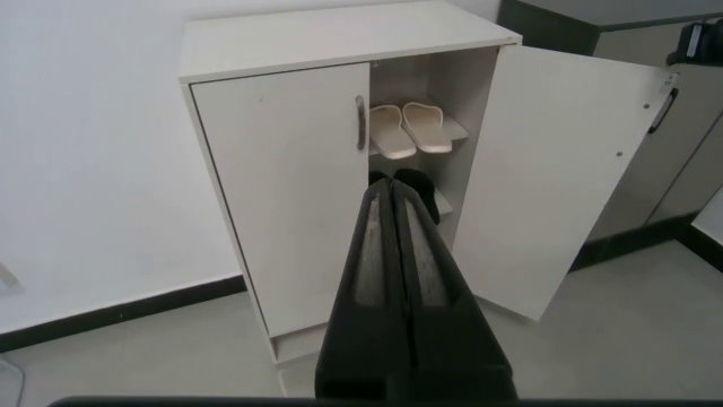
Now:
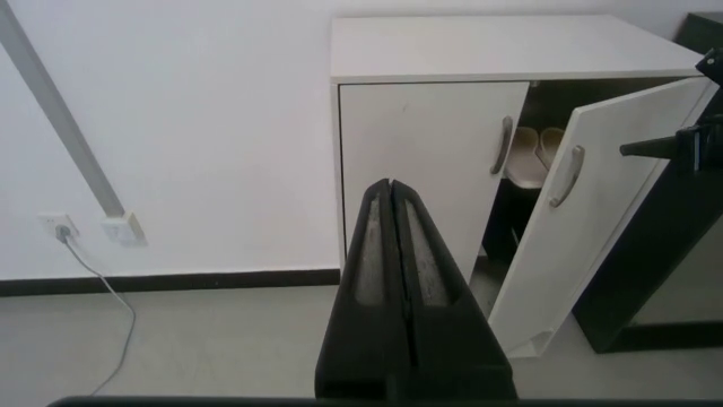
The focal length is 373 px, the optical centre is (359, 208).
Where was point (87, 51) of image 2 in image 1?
out of view
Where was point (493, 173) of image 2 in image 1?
[359, 149]
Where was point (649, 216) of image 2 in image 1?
hidden
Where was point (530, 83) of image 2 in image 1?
[370, 63]
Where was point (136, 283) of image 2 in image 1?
[19, 337]
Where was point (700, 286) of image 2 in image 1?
hidden
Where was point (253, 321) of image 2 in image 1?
[169, 346]
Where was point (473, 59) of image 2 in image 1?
[318, 47]
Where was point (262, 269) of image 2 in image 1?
[170, 290]
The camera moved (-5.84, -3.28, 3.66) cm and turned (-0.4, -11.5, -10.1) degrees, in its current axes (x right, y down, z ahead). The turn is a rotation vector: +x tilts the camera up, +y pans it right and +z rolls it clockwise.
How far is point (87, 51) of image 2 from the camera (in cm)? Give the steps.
Match in image 1: out of view, so can't triangulate
Depth by eye: about 65.2 cm
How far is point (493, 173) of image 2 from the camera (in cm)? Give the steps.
Match in image 1: (359, 149)
Lens distortion: small
Without the rotation = (359, 149) rotated by (0.4, 11.5, 10.1) degrees = (446, 153)
Shift in x = 446 - 493 = -47 px
Pixels from centre = 446 - 359 = 87 px
Depth = (focal length * move right - pixels from centre * move ahead) / shift = (373 * (-5.84) - 87 * 3.66) / (-47) = (-2178.32 - 318.42) / (-47) = -2496.74 / (-47) = 53.1 cm
